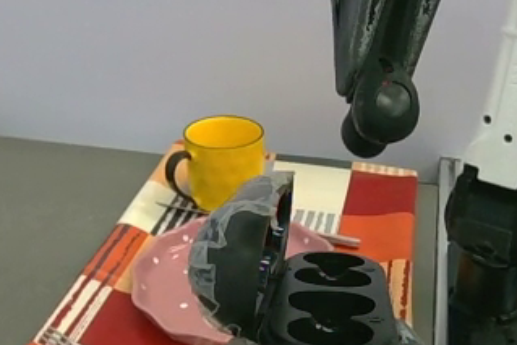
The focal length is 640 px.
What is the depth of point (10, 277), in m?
0.614
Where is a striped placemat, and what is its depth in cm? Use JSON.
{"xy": [371, 196], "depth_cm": 75.4}
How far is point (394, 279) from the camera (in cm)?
62.1
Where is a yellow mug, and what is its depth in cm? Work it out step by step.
Location: (221, 159)
Edges: (173, 189), (258, 124)
Apparent size = sqrt((258 - 173)^2 + (189 - 124)^2) = 107 px
True size: about 12.3 cm
Depth = focal length * true size / apparent size = 640 * 12.3 / 107 = 73.6 cm
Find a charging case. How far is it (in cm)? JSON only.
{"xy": [331, 318], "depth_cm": 12.8}
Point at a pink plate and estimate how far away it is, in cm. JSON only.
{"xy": [166, 277], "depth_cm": 60.0}
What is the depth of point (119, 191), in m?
0.756
